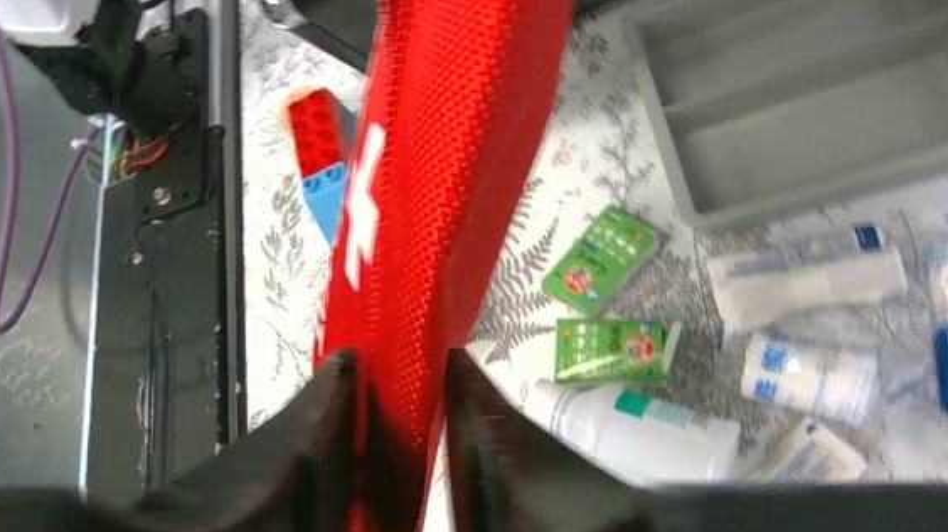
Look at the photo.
tool tip to the grey tray seen at 894,56, distance please
I need it in cm.
36.8 cm
